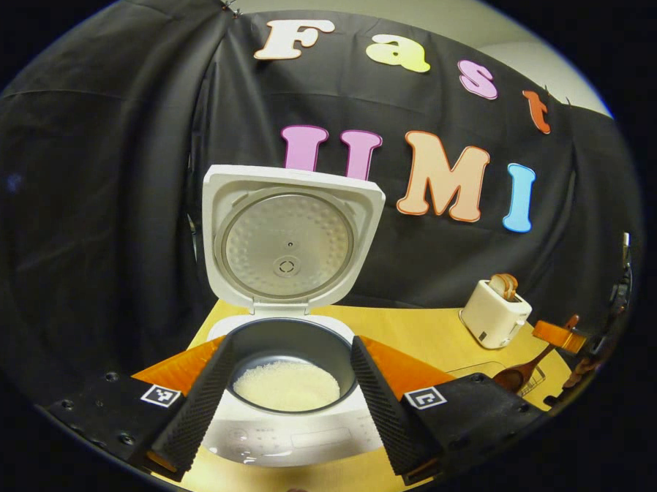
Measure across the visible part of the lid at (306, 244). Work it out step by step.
Real size ≈ 21.9 cm
Opposite edges: (203, 235), (367, 250)
Size in pixels = √((367 − 203)² + (250 − 235)²) = 165 px
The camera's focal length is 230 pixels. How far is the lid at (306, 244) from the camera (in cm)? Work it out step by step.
Depth = focal length × real size / size in pixels = 230 × 21.9 / 165 = 30.5 cm
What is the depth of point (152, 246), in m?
0.569
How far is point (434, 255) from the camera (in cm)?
68.8
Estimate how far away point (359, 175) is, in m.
0.642
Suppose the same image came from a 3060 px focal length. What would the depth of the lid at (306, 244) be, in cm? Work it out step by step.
Depth = focal length × real size / size in pixels = 3060 × 21.9 / 165 = 406.1 cm
